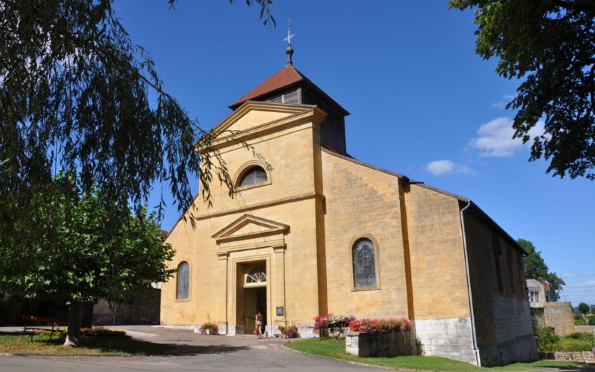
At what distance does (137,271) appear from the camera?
596 inches

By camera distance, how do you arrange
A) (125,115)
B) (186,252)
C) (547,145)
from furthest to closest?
(186,252) > (547,145) > (125,115)

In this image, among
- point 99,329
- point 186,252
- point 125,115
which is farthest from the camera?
point 186,252

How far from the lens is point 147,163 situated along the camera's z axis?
5.93 m

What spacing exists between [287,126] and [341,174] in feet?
12.0

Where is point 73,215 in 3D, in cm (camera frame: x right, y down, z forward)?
(-609, 79, 1295)

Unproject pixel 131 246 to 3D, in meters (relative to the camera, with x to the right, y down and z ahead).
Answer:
(-4.86, 1.77, 13.94)

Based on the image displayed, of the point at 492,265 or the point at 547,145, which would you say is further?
the point at 492,265

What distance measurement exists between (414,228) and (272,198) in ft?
21.6

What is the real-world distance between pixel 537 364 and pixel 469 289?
24.3 ft

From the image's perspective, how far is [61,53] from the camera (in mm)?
5349

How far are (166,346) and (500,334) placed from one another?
13.6 metres

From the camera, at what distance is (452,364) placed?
15.6 metres

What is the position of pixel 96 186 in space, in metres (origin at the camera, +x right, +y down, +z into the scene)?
(-2.52, 0.00, 5.98)

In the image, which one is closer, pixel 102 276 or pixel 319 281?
pixel 102 276

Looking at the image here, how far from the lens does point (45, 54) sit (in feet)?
17.6

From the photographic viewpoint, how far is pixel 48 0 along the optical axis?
476 centimetres

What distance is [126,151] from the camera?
5794mm

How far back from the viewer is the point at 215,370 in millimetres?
10945

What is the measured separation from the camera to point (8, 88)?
4.76 meters

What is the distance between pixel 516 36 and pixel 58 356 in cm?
1385

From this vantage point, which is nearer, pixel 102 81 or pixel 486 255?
pixel 102 81

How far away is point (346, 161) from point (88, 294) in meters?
11.5
